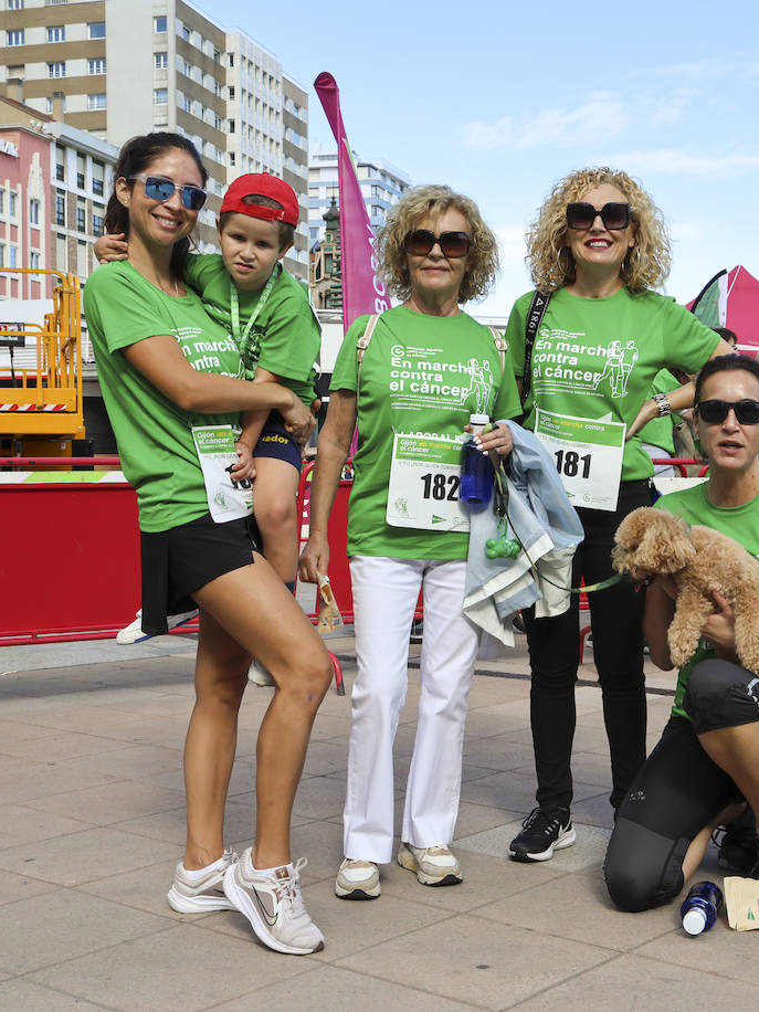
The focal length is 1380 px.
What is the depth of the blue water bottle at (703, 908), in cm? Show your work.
Opposite edges: (711, 881), (689, 936)
Physical size ≈ 14.8 cm
Size in pixels = √((711 − 689)² + (936 − 881)²) = 59 px
Depth = focal length × physical size ÷ size in pixels = 1380 × 14.8 ÷ 59 = 346.2 cm
